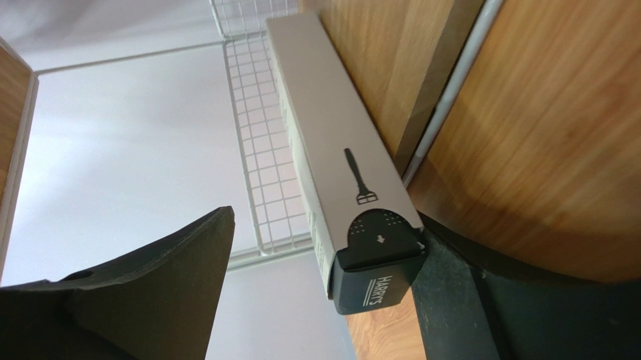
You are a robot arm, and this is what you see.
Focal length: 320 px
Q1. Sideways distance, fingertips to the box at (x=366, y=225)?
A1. right by 1.8cm

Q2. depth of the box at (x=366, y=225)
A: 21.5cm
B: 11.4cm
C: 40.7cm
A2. B: 11.4cm

